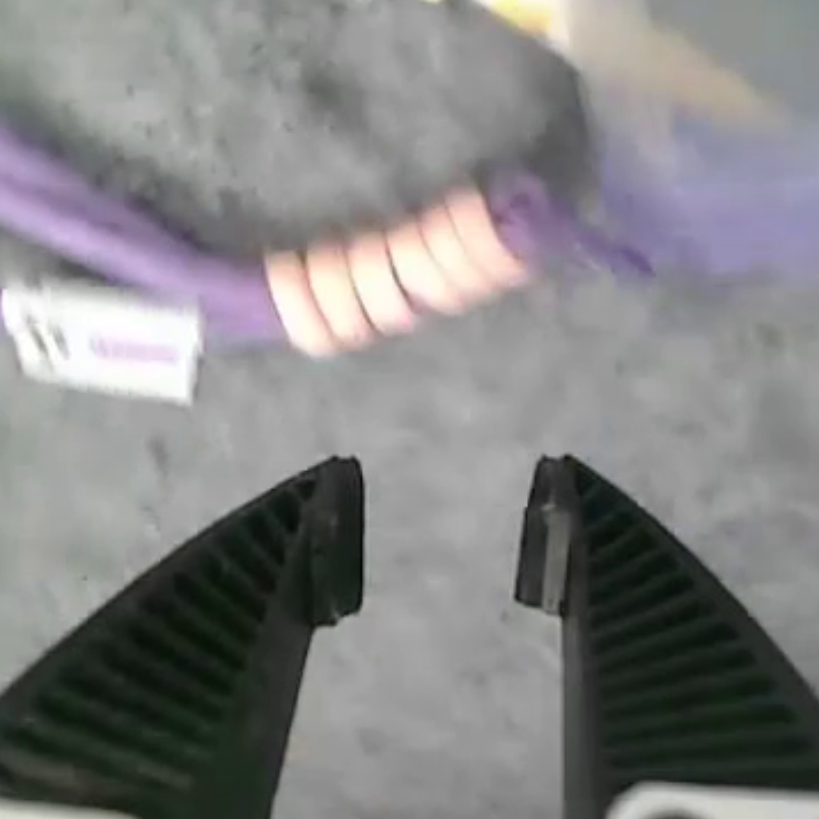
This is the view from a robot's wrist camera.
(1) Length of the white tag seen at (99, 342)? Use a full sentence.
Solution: The real-world length of the white tag seen at (99, 342) comes to approximately 3 cm.
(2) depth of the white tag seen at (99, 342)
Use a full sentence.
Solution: The estimated depth of the white tag seen at (99, 342) from the camera is 17 cm.
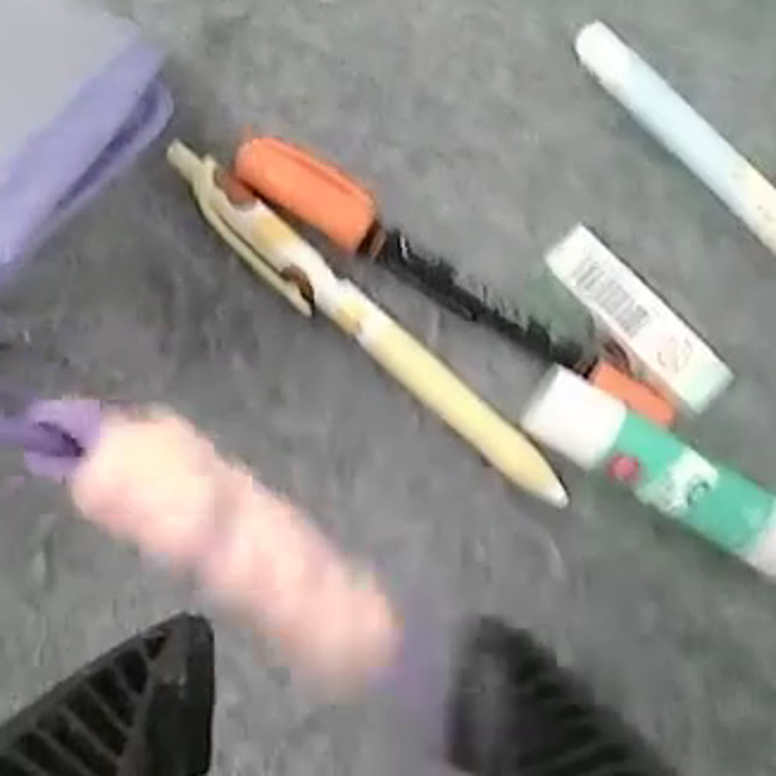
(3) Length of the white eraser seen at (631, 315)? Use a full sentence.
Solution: The real-world length of the white eraser seen at (631, 315) comes to approximately 6 cm.
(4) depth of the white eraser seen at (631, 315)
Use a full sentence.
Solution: The estimated depth of the white eraser seen at (631, 315) from the camera is 29 cm.
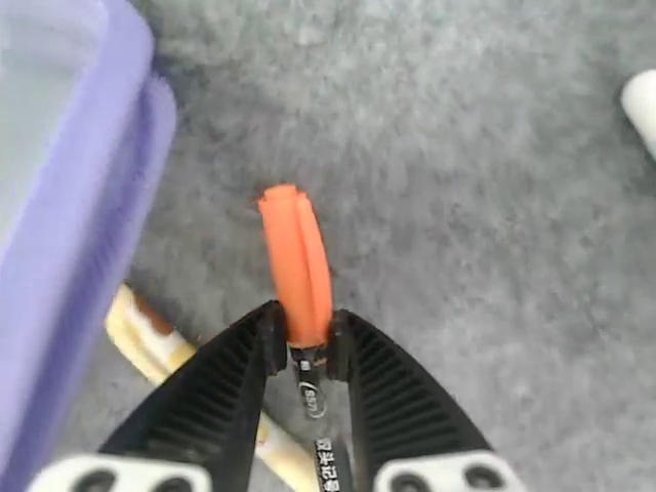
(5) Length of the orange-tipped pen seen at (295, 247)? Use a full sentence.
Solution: The real-world length of the orange-tipped pen seen at (295, 247) comes to approximately 4 cm.
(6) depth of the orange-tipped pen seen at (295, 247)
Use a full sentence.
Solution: The estimated depth of the orange-tipped pen seen at (295, 247) from the camera is 12 cm.
